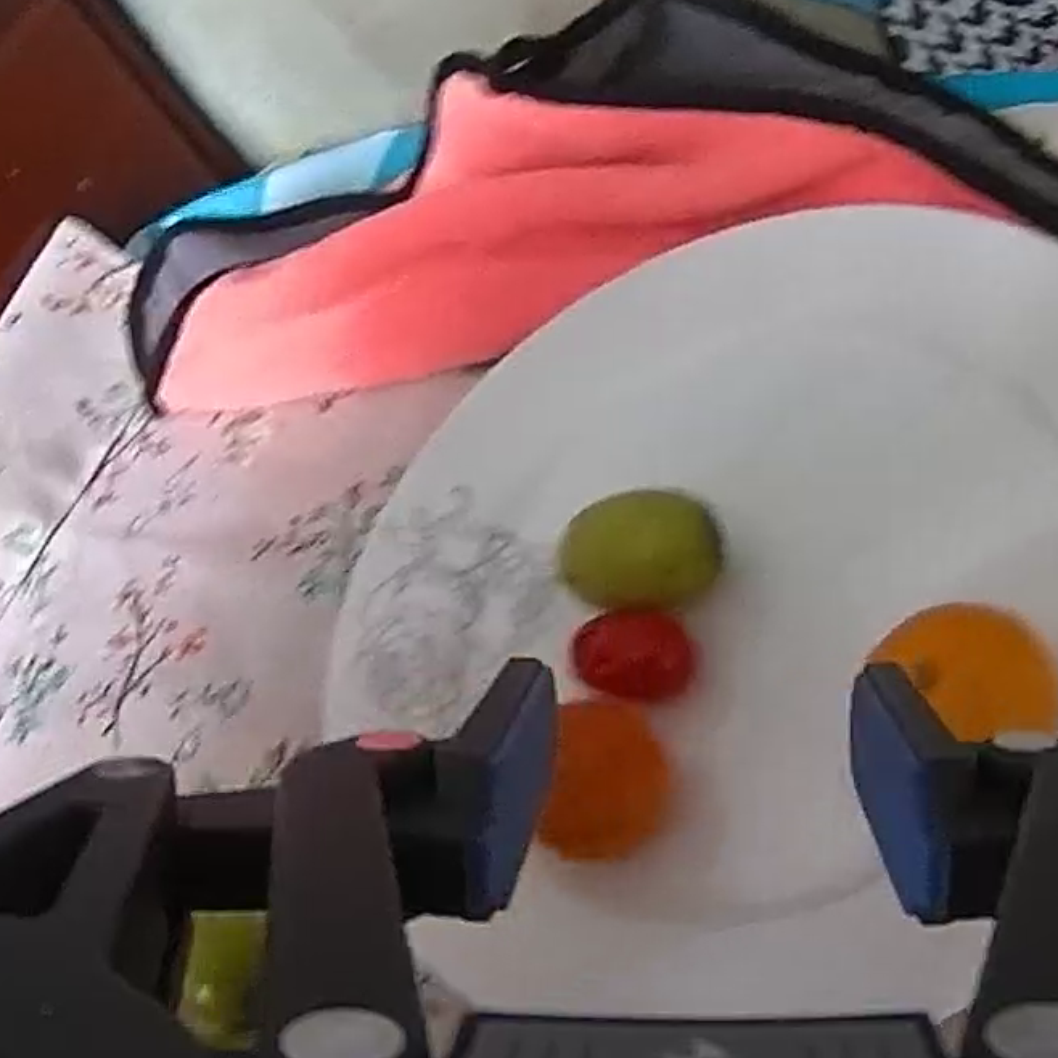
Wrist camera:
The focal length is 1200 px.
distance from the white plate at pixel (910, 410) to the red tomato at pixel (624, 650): 84 mm
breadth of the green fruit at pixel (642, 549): 24 mm
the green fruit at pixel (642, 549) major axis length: 35 mm
